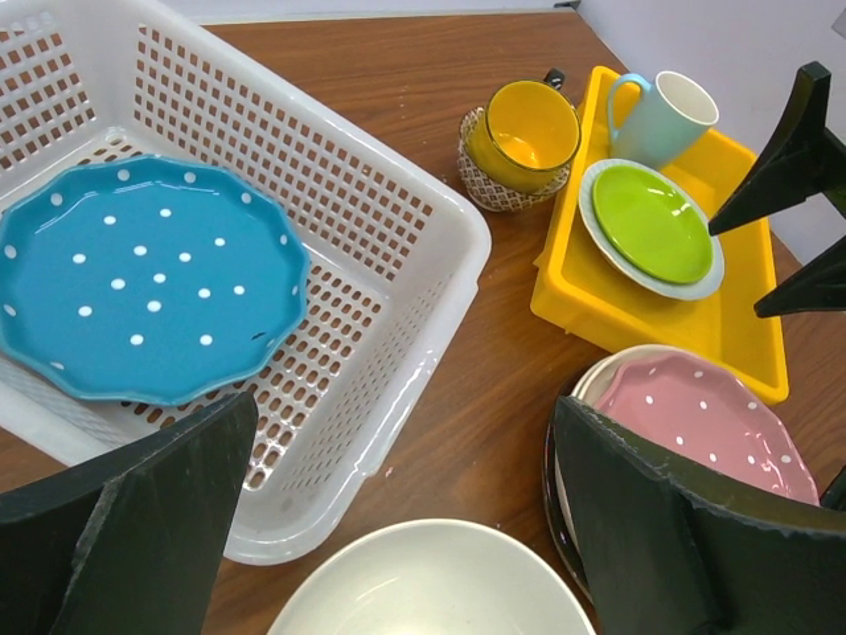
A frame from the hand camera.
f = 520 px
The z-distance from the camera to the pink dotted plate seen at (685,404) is 38.3 centimeters.
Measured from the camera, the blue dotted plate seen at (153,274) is 35.4 centimeters away.
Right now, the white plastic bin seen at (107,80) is 39.2 centimeters from the gripper tips.
